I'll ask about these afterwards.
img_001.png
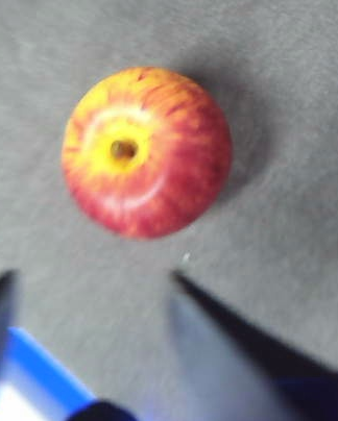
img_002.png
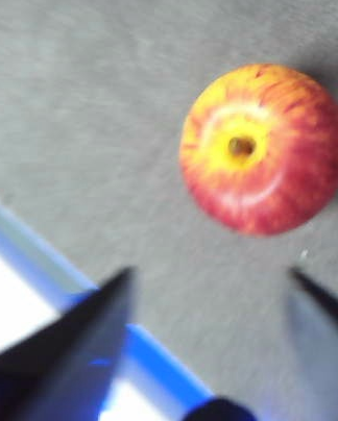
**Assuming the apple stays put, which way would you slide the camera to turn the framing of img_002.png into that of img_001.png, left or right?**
right

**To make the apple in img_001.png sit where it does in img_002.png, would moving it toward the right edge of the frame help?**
yes

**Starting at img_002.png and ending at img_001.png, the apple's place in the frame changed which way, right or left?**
left

